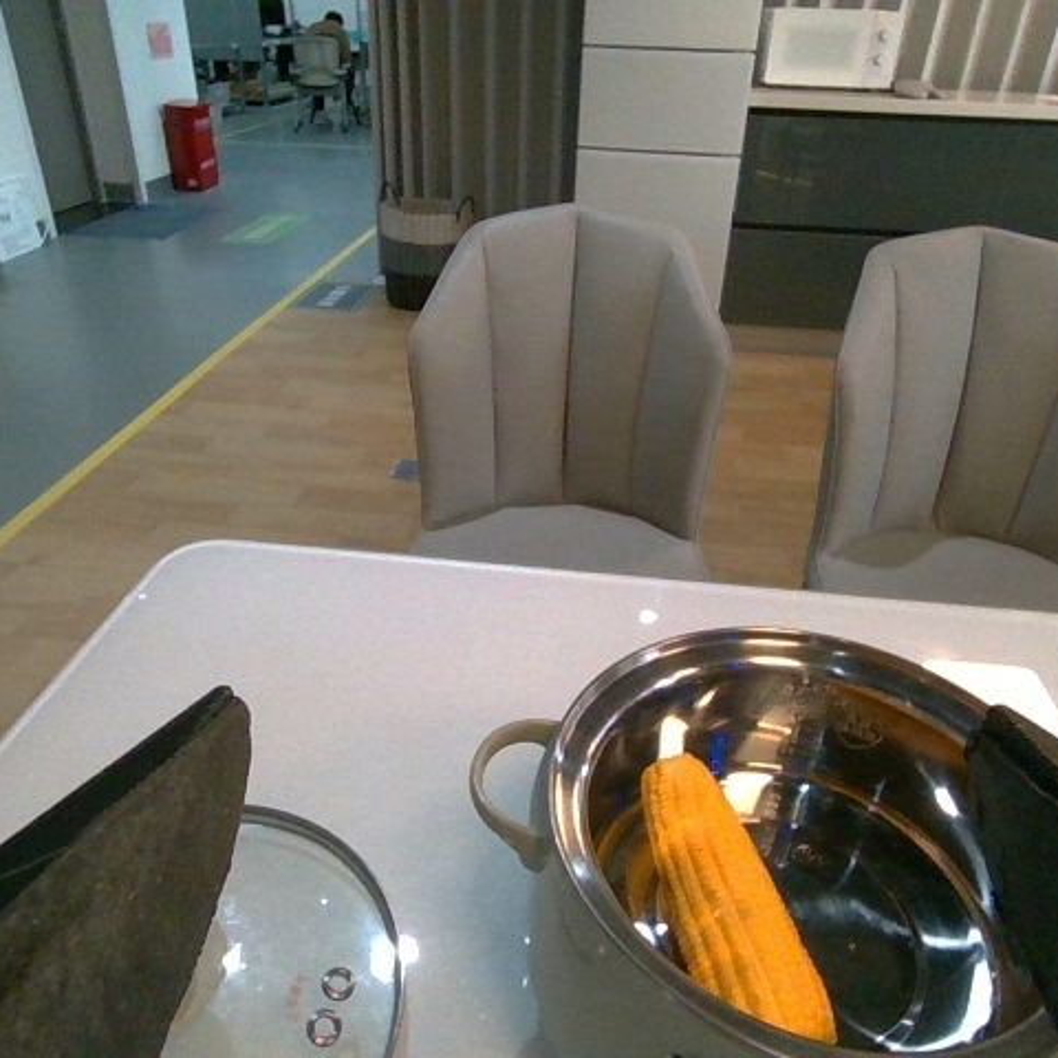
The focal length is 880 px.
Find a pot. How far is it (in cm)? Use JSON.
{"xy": [832, 739], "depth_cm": 46.6}
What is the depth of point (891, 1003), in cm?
40.6
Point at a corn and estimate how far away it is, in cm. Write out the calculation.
Position in the image: (735, 931)
Edge pixels: (674, 935), (775, 887)
Size in the image = √((775 - 674)² + (935 - 887)²) = 112 px
True size ≈ 5.0 cm
Depth = focal length × true size / size in the image = 880 × 5.0 / 112 = 39.3 cm
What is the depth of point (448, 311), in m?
1.305
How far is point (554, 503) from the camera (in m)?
1.515
